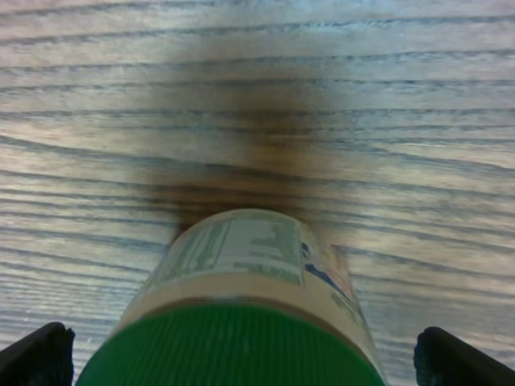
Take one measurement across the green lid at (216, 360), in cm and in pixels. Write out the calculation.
True size ≈ 4.9 cm
Opposite edges: (91, 360), (364, 360)
Size in pixels = 364 − 91 = 273 px
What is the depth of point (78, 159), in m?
0.126
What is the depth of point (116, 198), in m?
0.129
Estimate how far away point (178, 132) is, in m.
0.121
